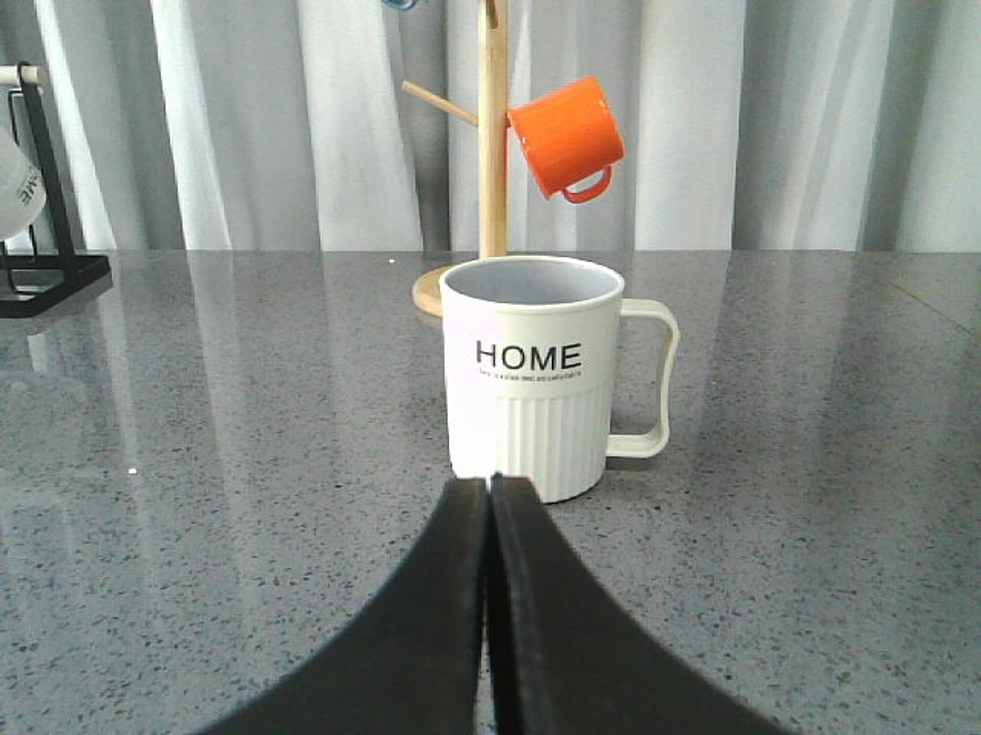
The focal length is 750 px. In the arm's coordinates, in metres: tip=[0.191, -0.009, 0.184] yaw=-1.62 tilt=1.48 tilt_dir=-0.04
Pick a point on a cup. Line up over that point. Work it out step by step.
Cup: pixel (529, 320)
Where the gripper would land: below the image
Gap right in the image ≈ 0.012 m
Gap up in the image ≈ 0.186 m
Image right, in the arm's axes = (cos(yaw), sin(yaw)) = (cos(-1.62), sin(-1.62)) = (-0.049, -0.999)
Image up, in the arm's axes = (-sin(yaw), cos(yaw)) = (0.999, -0.049)
Move = gap right × image right + gap up × image up = 0.012 × (-0.049, -0.999) + 0.186 × (0.999, -0.049) = (0.185, -0.021) m
Goal = tip + move = (0.191, -0.009) + (0.185, -0.021) = (0.376, -0.030) m
Length of the move = √(0.185² + (-0.021)²) = 0.186 m
Already lined up (within 0.02 m)? 0.186 ≥ 0.02, so no
